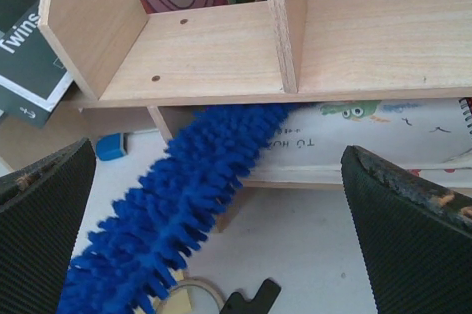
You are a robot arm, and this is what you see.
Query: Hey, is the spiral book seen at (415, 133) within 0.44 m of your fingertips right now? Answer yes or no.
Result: Yes.
